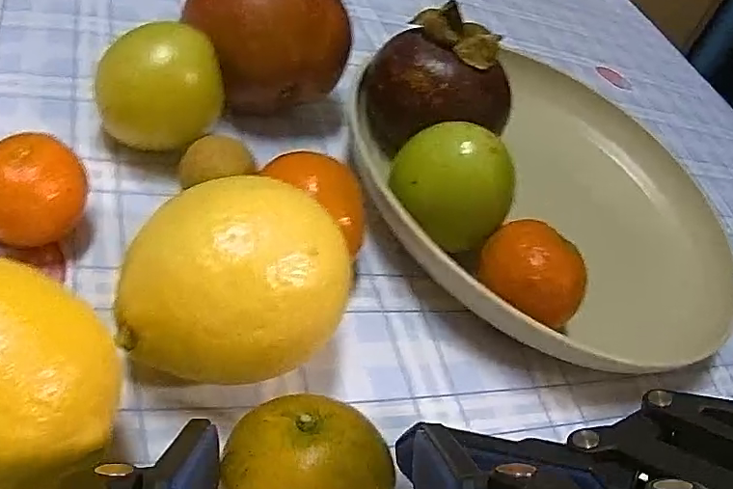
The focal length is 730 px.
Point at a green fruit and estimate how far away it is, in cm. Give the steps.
Location: (159, 85)
Edges: (95, 102), (221, 74)
Span in the image = √((221 − 95)² + (102 − 74)²) = 129 px
Actual span ≈ 4.5 cm
Distance from the camera = focal length × actual span / span in the image = 730 × 4.5 / 129 = 25.5 cm
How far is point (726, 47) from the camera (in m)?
0.65
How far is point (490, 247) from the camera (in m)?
0.25
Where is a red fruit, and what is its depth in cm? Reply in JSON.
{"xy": [268, 32], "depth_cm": 26.2}
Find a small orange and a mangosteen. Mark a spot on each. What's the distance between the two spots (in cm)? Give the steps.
Small orange: pixel (533, 270), depth ≈ 23.8 cm
Mangosteen: pixel (437, 80), depth ≈ 27.3 cm
Gap in the image plane ≈ 7.8 cm
Depth gap = 27.3 − 23.8 = 3.5 cm
Straight-line distance = √(gap in the image plane² + depth gap²) = √(7.8² + 3.5²) = 8.5 cm
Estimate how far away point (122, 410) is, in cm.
19.4
